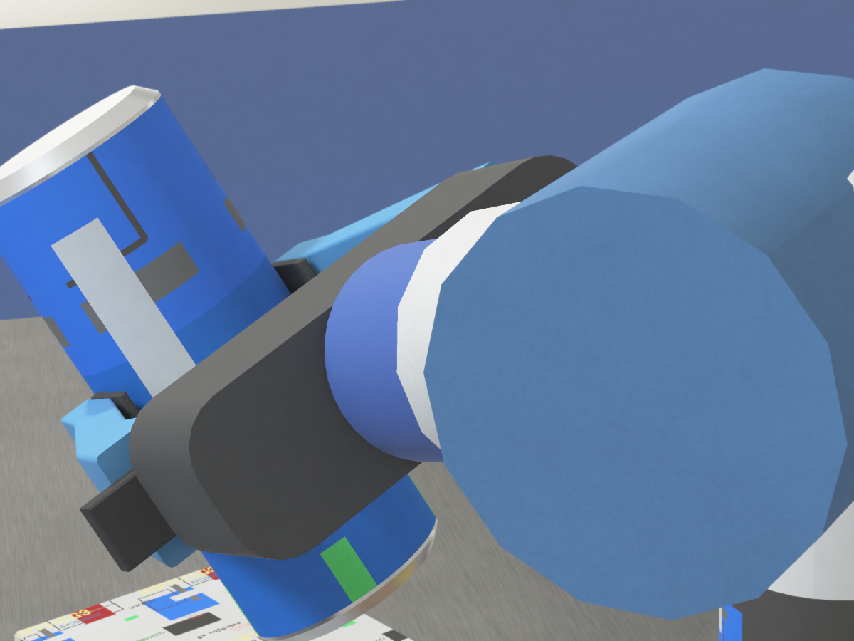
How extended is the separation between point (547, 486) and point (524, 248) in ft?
0.128

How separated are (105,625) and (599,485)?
927 millimetres

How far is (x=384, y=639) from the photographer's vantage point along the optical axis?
1.295 meters

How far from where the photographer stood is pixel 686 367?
1.327 ft

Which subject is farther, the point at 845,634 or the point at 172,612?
the point at 172,612

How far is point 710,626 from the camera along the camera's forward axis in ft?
4.408

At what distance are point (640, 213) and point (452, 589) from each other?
100.4cm

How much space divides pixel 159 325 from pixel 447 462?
210mm

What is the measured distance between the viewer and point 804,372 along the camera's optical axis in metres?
0.395

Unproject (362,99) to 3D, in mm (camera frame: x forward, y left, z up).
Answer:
(4790, 114, 392)

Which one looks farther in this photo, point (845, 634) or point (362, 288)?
point (845, 634)

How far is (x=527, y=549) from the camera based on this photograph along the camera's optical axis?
42.8 cm

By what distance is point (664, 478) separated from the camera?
1.352 feet

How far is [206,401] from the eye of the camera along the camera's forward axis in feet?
1.736

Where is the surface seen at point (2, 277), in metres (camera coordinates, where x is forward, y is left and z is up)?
(3.905, 0.613, 0.062)

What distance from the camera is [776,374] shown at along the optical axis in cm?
39.8

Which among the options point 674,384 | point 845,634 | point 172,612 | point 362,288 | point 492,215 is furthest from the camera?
point 172,612

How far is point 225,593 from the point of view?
1349 millimetres

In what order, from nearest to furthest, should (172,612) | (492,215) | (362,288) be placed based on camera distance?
(492,215), (362,288), (172,612)

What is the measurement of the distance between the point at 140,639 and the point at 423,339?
84.3cm

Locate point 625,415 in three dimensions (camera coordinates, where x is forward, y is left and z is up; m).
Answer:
(0.412, -0.030, -0.014)

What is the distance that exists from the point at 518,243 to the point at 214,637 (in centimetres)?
91.4

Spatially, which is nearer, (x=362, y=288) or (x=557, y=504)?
(x=557, y=504)
